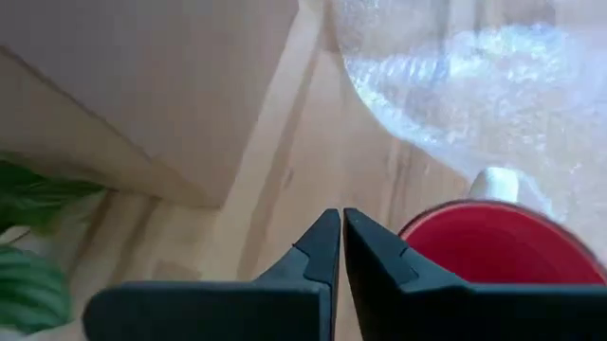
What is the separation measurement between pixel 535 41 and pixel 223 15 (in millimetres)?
282

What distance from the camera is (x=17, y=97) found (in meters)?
0.141

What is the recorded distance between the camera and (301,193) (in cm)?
26.4

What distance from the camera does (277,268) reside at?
6.5 cm

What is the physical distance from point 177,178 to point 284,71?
170 millimetres

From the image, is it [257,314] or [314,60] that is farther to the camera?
[314,60]

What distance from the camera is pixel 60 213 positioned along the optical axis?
29.8 cm

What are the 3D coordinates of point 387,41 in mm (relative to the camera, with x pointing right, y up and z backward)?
(84, 137, -316)

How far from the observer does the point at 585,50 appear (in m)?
0.271

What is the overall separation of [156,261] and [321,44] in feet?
0.878

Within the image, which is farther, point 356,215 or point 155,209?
point 155,209

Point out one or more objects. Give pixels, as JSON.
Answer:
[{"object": "white handle", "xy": [498, 182]}]

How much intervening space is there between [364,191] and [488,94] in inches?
5.65

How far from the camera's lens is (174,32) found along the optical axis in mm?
182

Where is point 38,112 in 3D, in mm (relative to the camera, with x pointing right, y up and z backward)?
(-134, 31, -152)

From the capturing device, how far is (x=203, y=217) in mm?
271

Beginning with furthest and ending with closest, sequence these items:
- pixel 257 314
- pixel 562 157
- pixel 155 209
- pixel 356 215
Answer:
pixel 155 209, pixel 562 157, pixel 356 215, pixel 257 314

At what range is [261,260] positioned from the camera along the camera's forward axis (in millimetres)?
246
